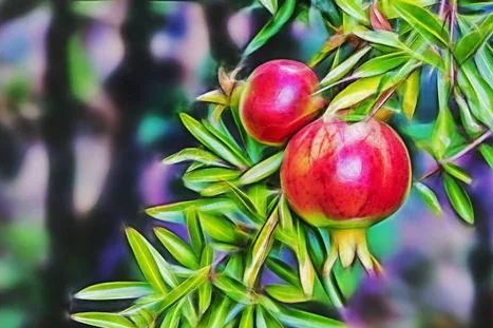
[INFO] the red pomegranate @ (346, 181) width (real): 7.0cm
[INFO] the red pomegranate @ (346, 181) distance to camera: 51.8cm
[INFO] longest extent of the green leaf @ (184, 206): 5.1cm
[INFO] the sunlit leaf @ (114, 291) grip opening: 1.0cm
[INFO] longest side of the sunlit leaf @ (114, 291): 4.4cm
